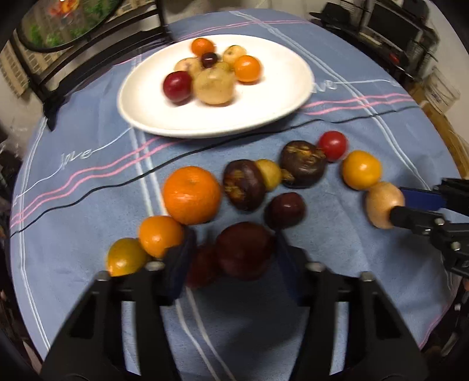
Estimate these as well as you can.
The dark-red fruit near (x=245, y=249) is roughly 4 cm across.
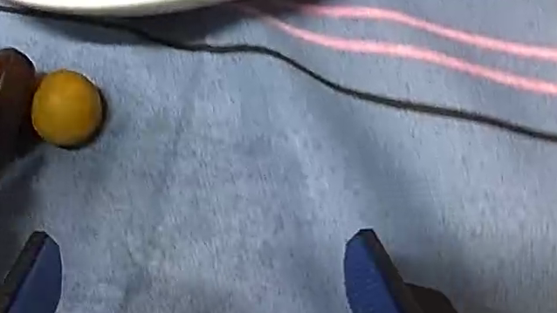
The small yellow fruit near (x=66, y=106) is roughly 3 cm across.
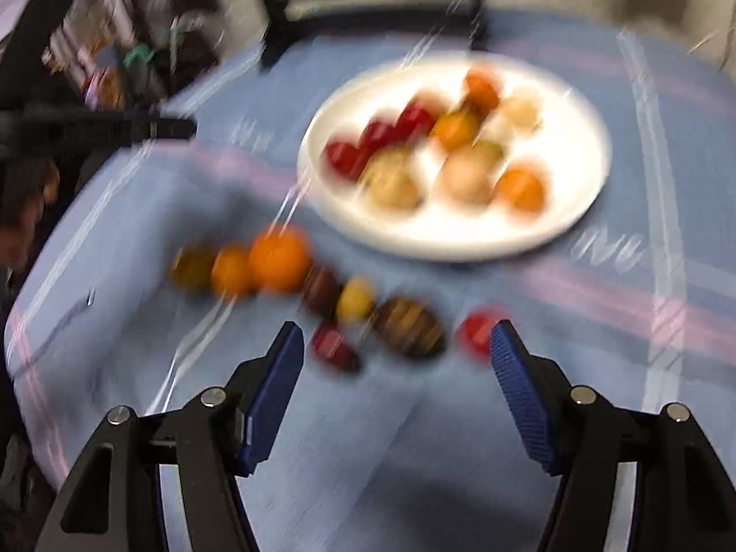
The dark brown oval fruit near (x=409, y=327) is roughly 3 cm across.
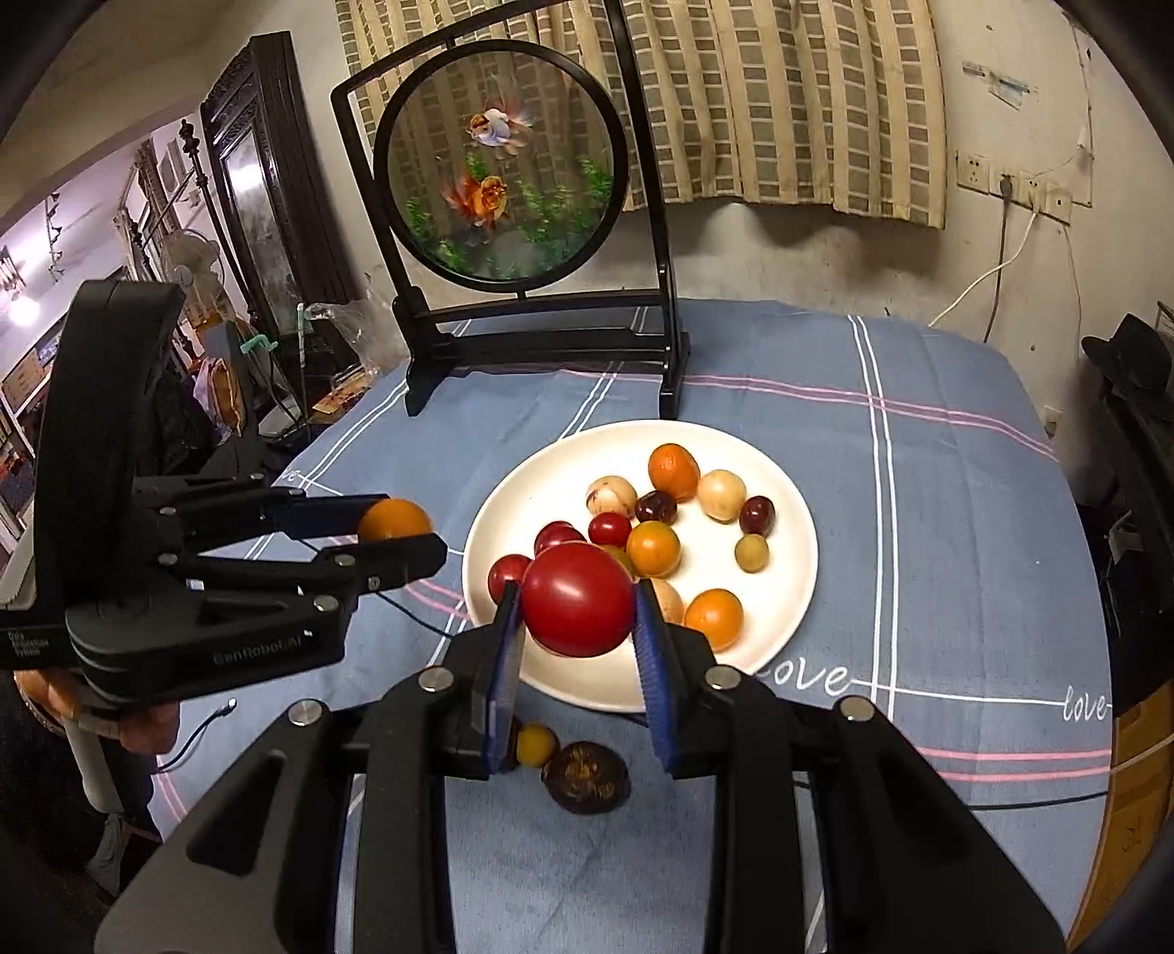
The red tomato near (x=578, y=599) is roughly 3 cm across.
